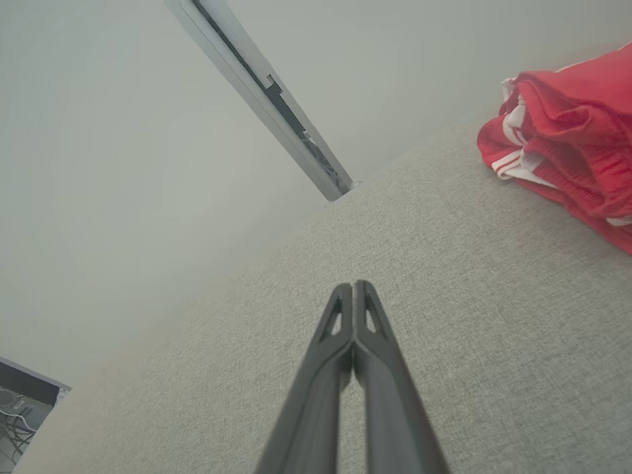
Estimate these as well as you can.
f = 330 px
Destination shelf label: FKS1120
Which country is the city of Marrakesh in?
Marrakesh is in Morocco.
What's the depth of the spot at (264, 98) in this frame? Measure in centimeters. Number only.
59.6
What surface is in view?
It is a flat, light grey surface with a speckled, fabric-like texture.
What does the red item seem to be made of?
It seems to be made of soft fabric.
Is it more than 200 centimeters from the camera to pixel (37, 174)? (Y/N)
N
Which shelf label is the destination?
The destination shelf label is FKS1120.
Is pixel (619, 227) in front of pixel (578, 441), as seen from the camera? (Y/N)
N
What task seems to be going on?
The gripper seems to be getting ready to handle a crumpled piece of clothing or cloth, though it isn't holding anything yet.
